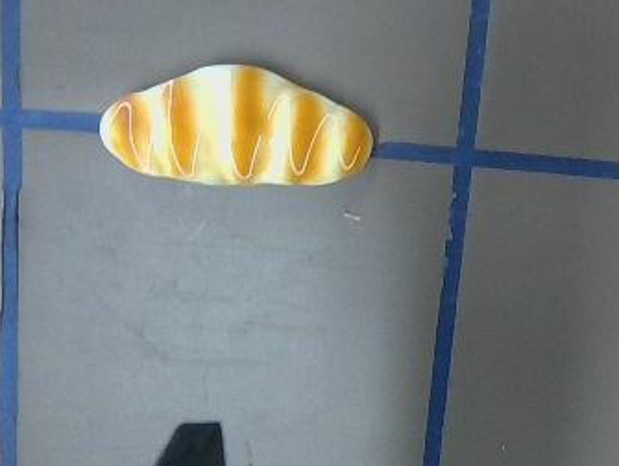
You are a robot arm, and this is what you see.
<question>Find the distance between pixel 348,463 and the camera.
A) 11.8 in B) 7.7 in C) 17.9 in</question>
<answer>C</answer>
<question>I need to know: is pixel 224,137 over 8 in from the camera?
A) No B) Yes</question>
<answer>B</answer>
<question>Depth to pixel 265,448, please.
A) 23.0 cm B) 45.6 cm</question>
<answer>B</answer>
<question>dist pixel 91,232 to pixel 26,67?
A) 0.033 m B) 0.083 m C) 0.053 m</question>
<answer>B</answer>
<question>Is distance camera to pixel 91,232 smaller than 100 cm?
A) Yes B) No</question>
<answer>A</answer>
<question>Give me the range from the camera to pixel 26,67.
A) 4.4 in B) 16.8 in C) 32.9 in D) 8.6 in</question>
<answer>B</answer>
